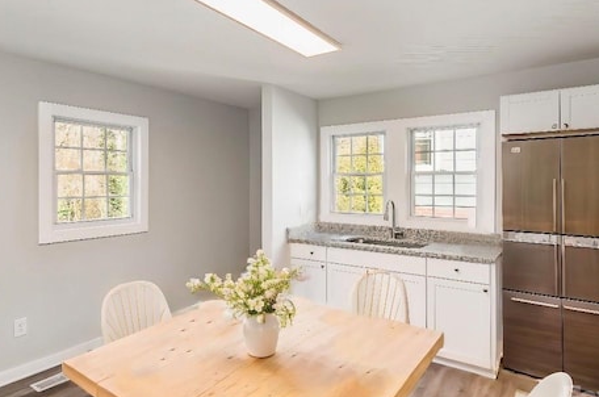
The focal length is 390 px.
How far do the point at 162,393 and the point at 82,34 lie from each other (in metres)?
2.21

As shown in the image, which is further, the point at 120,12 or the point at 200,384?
the point at 120,12

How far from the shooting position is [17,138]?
277 centimetres

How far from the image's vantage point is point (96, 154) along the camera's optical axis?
338 centimetres

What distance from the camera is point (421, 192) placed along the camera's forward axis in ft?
13.0

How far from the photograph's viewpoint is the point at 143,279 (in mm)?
3706

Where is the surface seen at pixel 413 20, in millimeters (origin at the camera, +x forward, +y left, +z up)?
(2307, -670, 1063)

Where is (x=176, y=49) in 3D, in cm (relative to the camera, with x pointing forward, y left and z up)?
(268, 88, 107)

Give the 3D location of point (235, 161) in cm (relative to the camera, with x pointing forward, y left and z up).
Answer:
(483, 82, 48)

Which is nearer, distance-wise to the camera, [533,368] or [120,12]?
[120,12]

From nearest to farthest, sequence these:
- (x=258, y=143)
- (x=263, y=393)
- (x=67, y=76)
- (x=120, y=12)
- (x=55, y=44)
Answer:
(x=263, y=393) → (x=120, y=12) → (x=55, y=44) → (x=67, y=76) → (x=258, y=143)

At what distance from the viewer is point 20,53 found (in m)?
2.69

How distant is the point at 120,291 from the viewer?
2184 mm

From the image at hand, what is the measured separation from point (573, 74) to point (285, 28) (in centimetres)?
255

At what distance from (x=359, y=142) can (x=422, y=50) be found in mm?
1571

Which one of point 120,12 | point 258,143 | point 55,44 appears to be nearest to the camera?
point 120,12

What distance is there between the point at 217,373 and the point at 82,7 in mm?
1985

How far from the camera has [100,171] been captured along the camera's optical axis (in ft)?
11.1

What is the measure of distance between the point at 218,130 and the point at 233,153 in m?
0.36

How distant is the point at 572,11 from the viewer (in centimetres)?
222

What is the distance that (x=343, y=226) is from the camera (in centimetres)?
431

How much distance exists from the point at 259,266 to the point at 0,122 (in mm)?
2369

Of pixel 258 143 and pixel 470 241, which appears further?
pixel 258 143
